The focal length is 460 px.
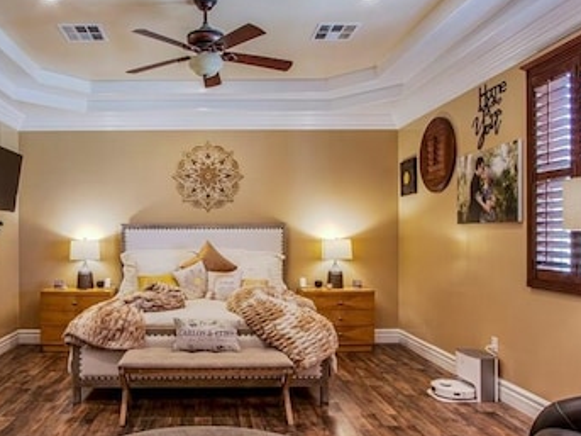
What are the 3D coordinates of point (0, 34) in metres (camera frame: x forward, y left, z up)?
(3.70, 2.52, 1.59)

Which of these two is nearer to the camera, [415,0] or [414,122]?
[415,0]

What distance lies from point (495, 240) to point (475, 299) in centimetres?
62

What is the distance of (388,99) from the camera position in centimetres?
566

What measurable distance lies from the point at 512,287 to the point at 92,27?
160 inches

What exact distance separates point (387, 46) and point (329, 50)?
538mm

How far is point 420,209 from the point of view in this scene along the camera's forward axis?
5.67 metres

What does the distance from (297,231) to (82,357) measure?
326 centimetres

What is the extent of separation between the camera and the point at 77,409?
3367 millimetres

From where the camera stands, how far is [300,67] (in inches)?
201

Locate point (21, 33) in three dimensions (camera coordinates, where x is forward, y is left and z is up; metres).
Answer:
(3.76, 2.36, 1.62)

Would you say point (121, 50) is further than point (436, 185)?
No

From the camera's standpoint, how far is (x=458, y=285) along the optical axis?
16.0 feet

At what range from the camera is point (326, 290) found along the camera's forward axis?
565cm

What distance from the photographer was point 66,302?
16.4 feet

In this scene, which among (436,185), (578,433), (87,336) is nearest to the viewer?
(578,433)

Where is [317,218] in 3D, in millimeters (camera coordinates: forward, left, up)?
(6120, -295, -10)

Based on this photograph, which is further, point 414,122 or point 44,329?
point 414,122

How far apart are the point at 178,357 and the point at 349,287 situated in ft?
10.0

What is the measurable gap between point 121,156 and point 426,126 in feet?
11.9

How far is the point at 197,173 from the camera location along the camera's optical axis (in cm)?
588

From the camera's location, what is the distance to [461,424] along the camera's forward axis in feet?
11.8

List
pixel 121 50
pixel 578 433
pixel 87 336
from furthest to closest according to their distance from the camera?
pixel 121 50
pixel 87 336
pixel 578 433
